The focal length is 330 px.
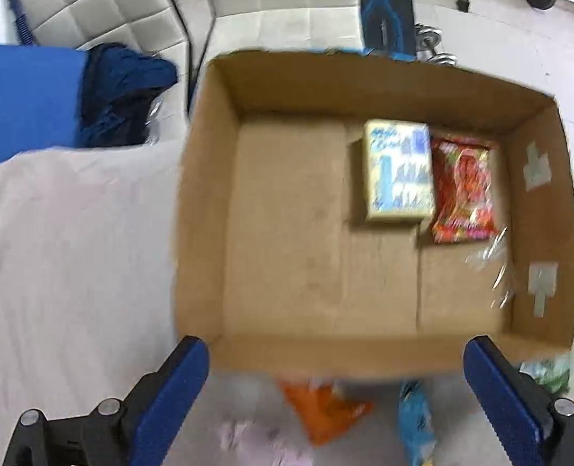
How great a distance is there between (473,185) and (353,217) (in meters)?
0.12

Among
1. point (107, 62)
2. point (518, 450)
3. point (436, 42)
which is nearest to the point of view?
point (518, 450)

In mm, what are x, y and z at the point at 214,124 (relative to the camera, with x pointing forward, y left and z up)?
(264, 64, 92)

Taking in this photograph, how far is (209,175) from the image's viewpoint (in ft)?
0.88

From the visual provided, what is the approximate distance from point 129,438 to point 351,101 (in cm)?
30.6

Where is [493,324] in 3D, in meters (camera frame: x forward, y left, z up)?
(0.283, -0.215, -0.097)

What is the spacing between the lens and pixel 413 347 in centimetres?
25.6

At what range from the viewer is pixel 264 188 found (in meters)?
0.32

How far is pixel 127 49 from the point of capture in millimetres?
655

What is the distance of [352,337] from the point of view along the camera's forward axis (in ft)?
0.97

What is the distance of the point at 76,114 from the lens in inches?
24.34

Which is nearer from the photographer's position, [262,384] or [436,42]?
[262,384]

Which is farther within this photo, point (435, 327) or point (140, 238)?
point (140, 238)

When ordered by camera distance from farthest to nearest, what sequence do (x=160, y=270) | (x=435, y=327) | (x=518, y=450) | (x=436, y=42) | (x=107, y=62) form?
(x=436, y=42)
(x=107, y=62)
(x=160, y=270)
(x=435, y=327)
(x=518, y=450)

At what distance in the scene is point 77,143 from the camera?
2.062 feet

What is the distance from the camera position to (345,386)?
0.29 meters

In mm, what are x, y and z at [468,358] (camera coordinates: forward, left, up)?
(92, -61, -43)

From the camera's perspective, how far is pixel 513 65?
106.4 cm

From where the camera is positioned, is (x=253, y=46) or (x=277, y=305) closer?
(x=277, y=305)

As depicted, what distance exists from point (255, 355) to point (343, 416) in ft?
0.40

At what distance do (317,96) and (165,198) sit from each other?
18.9 cm

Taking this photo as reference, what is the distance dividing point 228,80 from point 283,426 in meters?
0.34

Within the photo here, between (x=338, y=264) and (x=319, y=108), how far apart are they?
0.16 m
